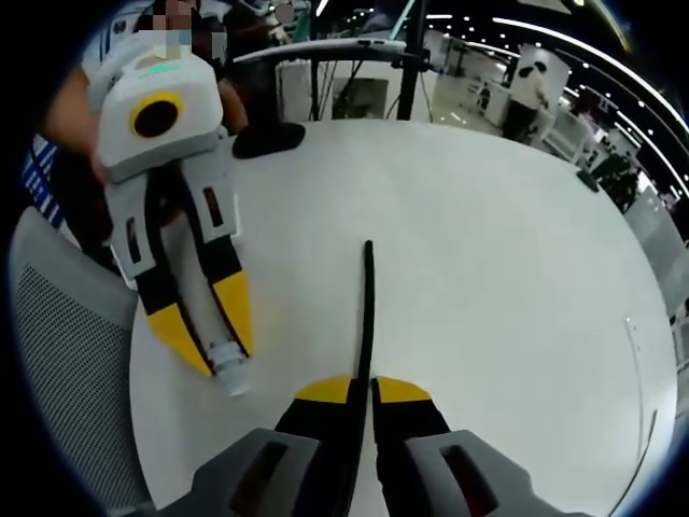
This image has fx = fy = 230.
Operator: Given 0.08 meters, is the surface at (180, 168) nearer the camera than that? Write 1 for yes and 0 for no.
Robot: 0
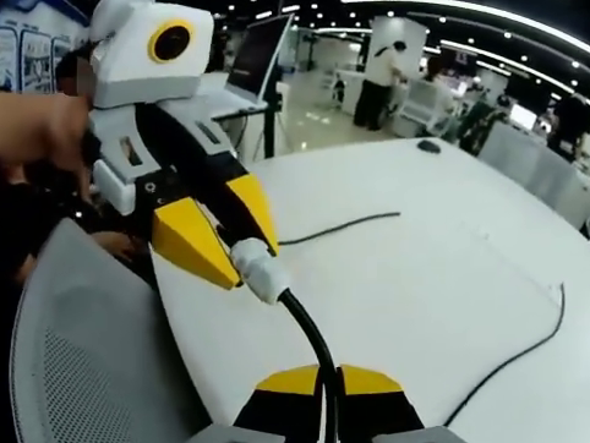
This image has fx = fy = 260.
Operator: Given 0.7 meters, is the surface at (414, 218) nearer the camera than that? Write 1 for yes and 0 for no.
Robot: 1
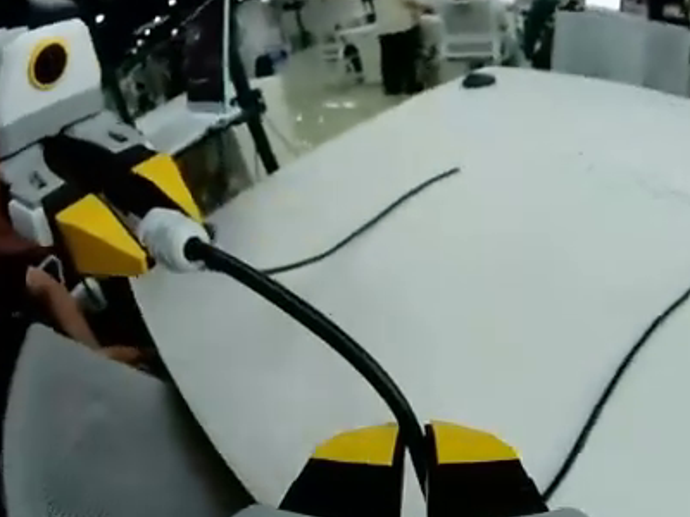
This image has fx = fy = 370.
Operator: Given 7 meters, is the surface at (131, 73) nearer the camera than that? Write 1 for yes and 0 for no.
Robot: 1
